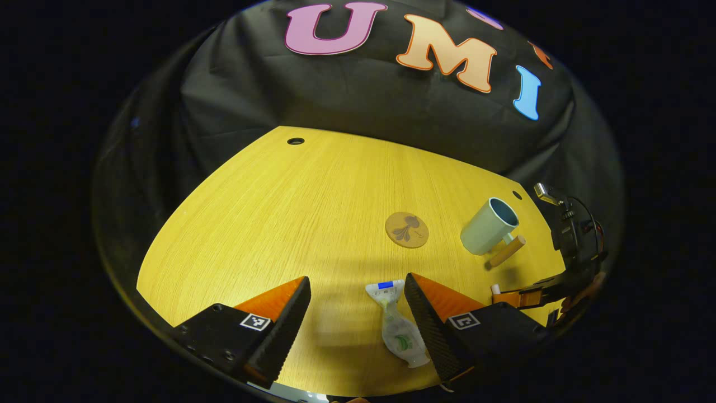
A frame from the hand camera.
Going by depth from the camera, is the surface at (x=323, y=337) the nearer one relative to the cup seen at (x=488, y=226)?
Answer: yes
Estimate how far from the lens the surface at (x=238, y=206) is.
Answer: about 26.4 cm
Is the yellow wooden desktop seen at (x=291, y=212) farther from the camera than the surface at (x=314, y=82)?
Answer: no
